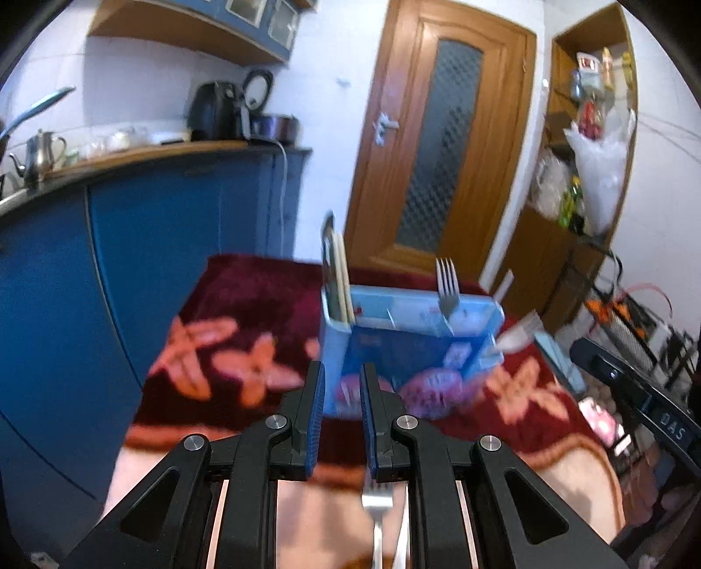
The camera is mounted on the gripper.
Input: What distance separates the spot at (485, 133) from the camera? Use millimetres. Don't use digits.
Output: One thousand ninety-three millimetres.
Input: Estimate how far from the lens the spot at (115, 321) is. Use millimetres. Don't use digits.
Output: Four hundred sixty-three millimetres.
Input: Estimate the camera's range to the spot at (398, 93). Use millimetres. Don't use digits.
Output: One thousand eighty-one millimetres.
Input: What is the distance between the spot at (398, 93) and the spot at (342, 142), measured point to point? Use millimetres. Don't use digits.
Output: Four hundred sixteen millimetres.
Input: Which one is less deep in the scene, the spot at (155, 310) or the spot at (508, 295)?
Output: The spot at (155, 310).
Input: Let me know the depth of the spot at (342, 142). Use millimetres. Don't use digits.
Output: One thousand two hundred ninety-eight millimetres.
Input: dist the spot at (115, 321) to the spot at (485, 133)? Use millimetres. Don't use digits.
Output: One thousand seven hundred five millimetres.
